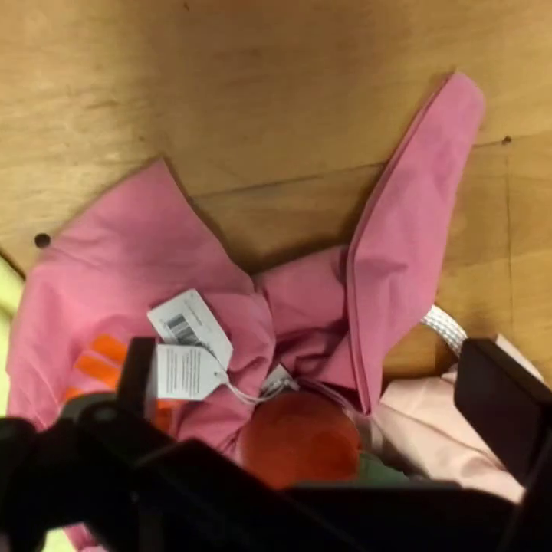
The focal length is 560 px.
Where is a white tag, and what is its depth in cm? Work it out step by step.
Position in the image: (192, 374)
Opposite edges: (189, 399), (192, 346)
Size in the image = √((192 - 189)² + (399 - 346)²) = 53 px
Real size ≈ 3.0 cm
Depth = focal length · real size / size in the image = 560 · 3.0 / 53 = 31.7 cm
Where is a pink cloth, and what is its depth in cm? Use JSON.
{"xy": [137, 251], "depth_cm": 32.4}
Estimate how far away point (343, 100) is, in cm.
33.1
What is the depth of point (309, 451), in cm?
29.2
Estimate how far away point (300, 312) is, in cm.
33.9
